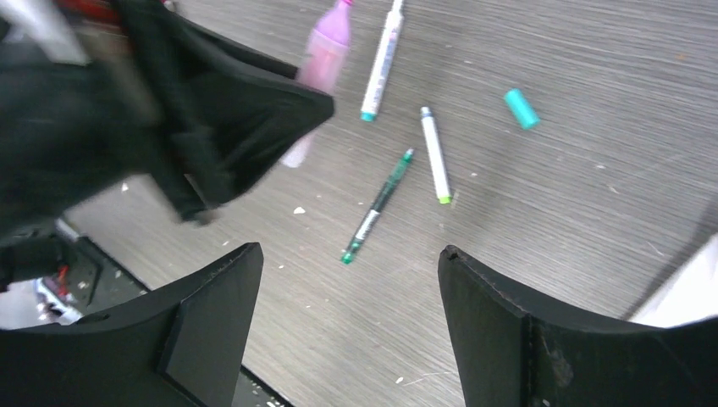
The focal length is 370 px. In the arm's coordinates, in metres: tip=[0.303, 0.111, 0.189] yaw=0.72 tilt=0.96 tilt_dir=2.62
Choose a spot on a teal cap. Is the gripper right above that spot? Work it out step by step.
Teal cap: at (527, 118)
Going straight down, the gripper lands at: (436, 231)
Offset right in the picture ~ 0.071 m
Offset up in the picture ~ 0.085 m
Picture right, in the arm's axes = (cos(yaw), sin(yaw)) = (cos(0.72), sin(0.72)) = (0.752, 0.659)
Picture up, in the arm's axes = (-sin(yaw), cos(yaw)) = (-0.659, 0.752)
Move = offset right * picture right + offset up * picture up = 0.071 * (0.752, 0.659) + 0.085 * (-0.659, 0.752) = (-0.003, 0.111) m
Goal = tip + move = (0.303, 0.111) + (-0.003, 0.111) = (0.300, 0.222) m
Distance to move = sqrt((-0.003)**2 + 0.111**2) = 0.111 m
Lined up (within 0.02 m)? 0.111 >= 0.02, so no
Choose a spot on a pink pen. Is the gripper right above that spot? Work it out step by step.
Pink pen: at (328, 46)
Going straight down, the gripper lands at: (436, 231)
Offset right in the picture ~ -0.026 m
Offset up in the picture ~ 0.102 m
Picture right, in the arm's axes = (cos(yaw), sin(yaw)) = (cos(0.72), sin(0.72)) = (0.752, 0.659)
Picture up, in the arm's axes = (-sin(yaw), cos(yaw)) = (-0.659, 0.752)
Move = offset right * picture right + offset up * picture up = -0.026 * (0.752, 0.659) + 0.102 * (-0.659, 0.752) = (-0.087, 0.060) m
Goal = tip + move = (0.303, 0.111) + (-0.087, 0.060) = (0.216, 0.171) m
Distance to move = sqrt((-0.087)**2 + 0.060**2) = 0.106 m
Lined up (within 0.02 m)? 0.106 >= 0.02, so no
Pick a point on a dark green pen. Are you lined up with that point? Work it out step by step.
Dark green pen: at (389, 186)
Going straight down, the gripper lands at: (436, 231)
Offset right in the picture ~ -0.039 m
Offset up in the picture ~ 0.039 m
Picture right, in the arm's axes = (cos(yaw), sin(yaw)) = (cos(0.72), sin(0.72)) = (0.752, 0.659)
Picture up, in the arm's axes = (-sin(yaw), cos(yaw)) = (-0.659, 0.752)
Move = offset right * picture right + offset up * picture up = -0.039 * (0.752, 0.659) + 0.039 * (-0.659, 0.752) = (-0.055, 0.004) m
Goal = tip + move = (0.303, 0.111) + (-0.055, 0.004) = (0.248, 0.115) m
Distance to move = sqrt((-0.055)**2 + 0.004**2) = 0.055 m
Lined up (within 0.02 m)? 0.055 >= 0.02, so no
